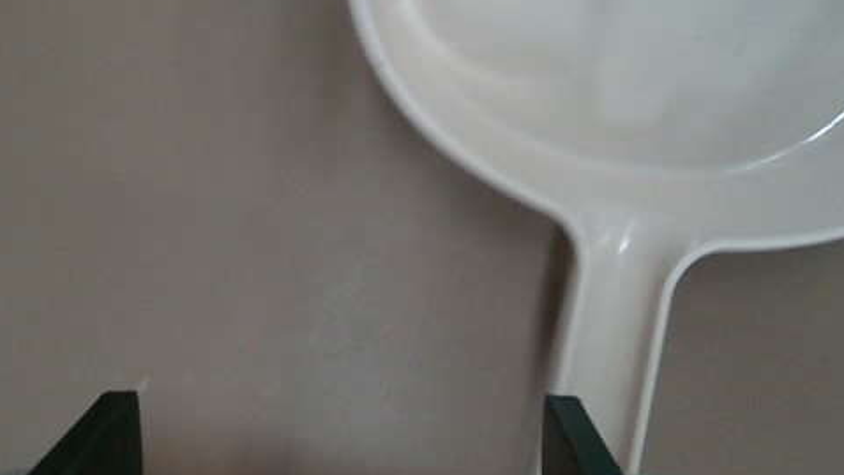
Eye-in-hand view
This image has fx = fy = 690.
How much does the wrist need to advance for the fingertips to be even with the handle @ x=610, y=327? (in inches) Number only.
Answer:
2.9
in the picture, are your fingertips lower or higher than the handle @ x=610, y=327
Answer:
lower
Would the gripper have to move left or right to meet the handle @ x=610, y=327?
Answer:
right
